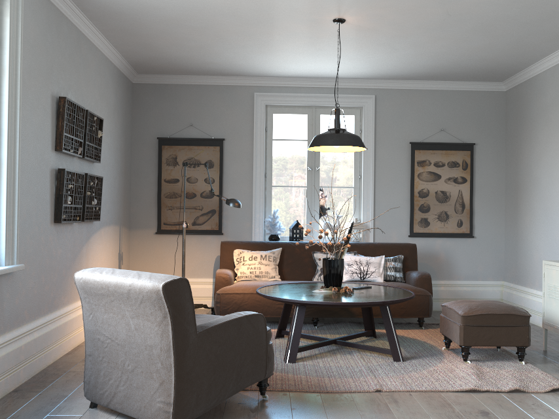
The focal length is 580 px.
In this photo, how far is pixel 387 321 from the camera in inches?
175

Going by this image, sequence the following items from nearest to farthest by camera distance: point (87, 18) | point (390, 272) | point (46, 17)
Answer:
point (46, 17), point (87, 18), point (390, 272)

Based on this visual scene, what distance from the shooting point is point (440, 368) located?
4.17 metres

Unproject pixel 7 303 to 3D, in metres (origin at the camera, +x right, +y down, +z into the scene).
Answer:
(-1.69, 0.59, 3.64)

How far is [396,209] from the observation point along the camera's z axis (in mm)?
6919

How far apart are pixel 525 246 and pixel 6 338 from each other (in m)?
5.22

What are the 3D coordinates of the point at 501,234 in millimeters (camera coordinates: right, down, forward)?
(2668, 300, 6944)

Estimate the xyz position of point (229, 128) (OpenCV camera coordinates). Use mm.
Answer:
(-592, -962, 6888)

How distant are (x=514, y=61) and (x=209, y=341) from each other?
15.2 ft

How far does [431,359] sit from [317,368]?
95 centimetres

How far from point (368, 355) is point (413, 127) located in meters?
3.32

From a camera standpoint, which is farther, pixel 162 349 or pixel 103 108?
pixel 103 108

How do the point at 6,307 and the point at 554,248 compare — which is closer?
the point at 6,307

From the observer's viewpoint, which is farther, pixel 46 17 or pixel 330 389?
pixel 46 17

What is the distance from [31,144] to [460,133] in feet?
16.1

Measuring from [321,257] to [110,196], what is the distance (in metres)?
2.26

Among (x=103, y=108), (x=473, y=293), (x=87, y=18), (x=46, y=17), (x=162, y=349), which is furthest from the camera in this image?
(x=473, y=293)

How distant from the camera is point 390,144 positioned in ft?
22.7

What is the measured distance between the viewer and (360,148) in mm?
4913

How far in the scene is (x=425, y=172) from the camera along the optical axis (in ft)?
22.6

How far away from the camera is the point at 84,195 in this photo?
16.2 feet

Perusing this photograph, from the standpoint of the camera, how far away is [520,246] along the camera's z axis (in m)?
6.50

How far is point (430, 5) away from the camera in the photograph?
4438 millimetres
